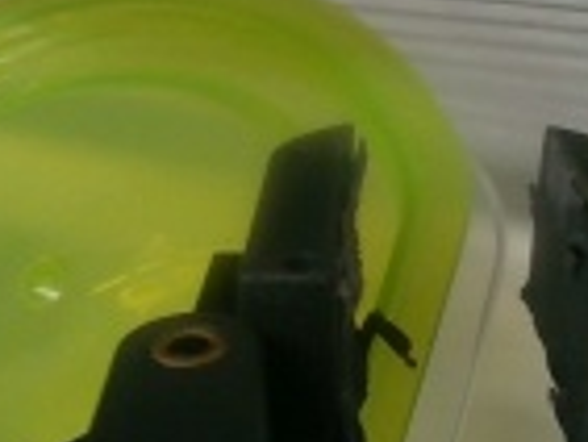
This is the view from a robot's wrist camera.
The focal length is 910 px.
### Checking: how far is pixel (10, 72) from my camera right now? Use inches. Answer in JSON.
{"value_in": 5.7}

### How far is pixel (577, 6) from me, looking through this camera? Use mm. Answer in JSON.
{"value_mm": 217}

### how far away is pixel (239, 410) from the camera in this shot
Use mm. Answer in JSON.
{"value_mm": 61}

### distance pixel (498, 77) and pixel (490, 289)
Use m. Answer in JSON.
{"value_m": 0.059}

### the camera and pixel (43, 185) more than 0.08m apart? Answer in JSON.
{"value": true}

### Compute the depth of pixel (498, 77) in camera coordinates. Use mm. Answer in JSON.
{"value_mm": 208}

